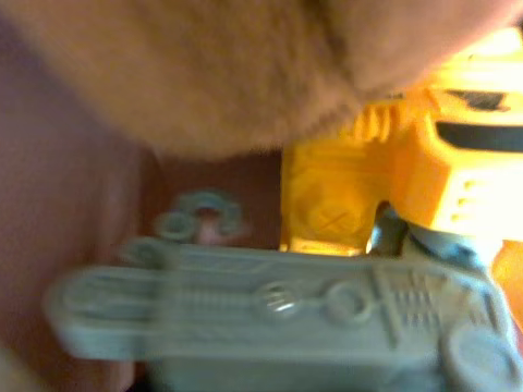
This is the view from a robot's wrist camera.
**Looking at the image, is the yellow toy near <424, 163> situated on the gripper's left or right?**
right

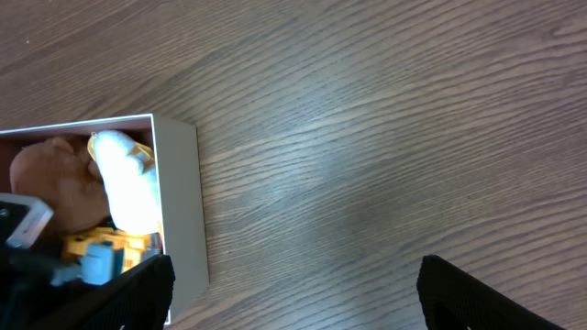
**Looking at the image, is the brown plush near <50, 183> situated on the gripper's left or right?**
left

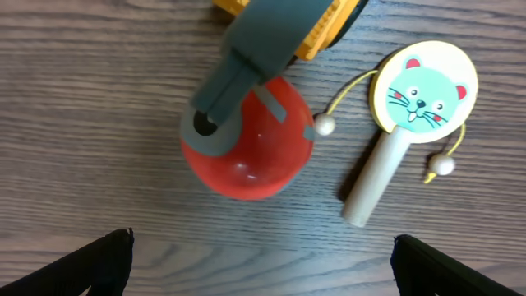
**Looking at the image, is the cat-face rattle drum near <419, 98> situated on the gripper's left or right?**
right

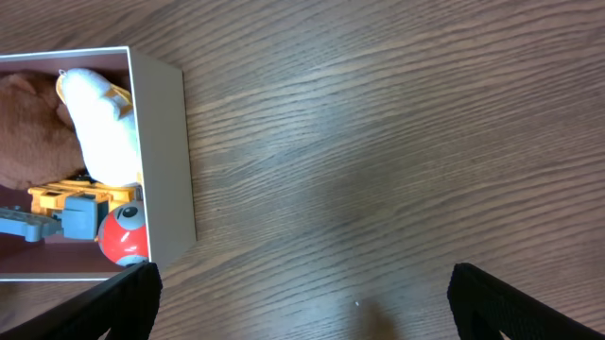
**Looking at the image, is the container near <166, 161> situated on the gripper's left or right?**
left

